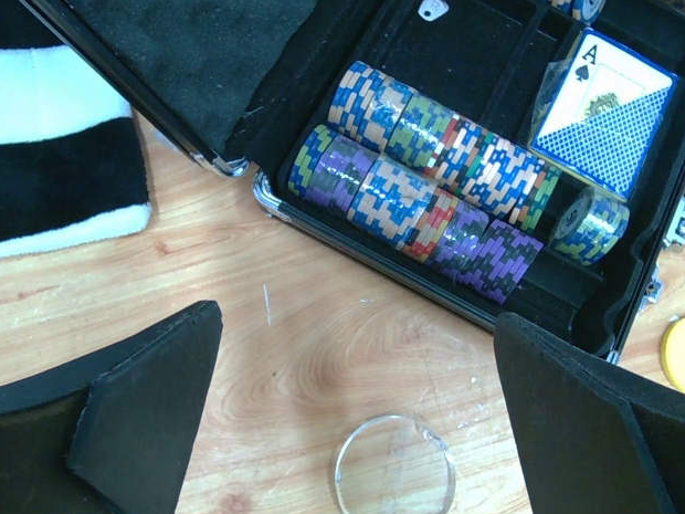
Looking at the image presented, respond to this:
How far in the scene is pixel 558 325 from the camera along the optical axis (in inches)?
10.23

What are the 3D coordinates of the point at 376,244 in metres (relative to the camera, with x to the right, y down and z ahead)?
(0.018, -0.006, 0.250)

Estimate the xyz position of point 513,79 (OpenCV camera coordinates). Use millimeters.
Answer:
(109, -113, 299)

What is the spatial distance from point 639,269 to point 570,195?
0.185 ft

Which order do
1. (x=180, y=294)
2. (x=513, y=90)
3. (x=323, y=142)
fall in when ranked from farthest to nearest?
(x=513, y=90)
(x=180, y=294)
(x=323, y=142)

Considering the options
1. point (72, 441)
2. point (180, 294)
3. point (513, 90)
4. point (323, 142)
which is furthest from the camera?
point (513, 90)

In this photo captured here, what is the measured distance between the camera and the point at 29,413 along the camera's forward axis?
0.219 feet

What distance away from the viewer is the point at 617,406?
77mm

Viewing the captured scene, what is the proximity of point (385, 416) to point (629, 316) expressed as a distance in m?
0.138

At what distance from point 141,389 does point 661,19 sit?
1.219ft

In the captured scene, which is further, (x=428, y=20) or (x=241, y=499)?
(x=428, y=20)

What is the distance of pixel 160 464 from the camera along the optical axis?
0.109 meters

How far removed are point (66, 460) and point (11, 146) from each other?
0.252 meters

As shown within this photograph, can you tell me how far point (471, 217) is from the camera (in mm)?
236

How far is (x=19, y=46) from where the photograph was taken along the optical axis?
0.890 ft

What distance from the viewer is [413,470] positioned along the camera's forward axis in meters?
0.252

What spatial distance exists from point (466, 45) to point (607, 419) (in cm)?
27.8

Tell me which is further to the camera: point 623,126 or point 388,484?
point 623,126

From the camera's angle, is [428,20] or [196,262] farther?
[428,20]

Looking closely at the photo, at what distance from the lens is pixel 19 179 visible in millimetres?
261

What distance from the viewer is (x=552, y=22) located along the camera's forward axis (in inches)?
11.68

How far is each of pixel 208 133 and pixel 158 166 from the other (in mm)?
66

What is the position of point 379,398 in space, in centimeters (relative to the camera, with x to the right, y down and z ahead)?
(2.1, 7.8, 26.1)
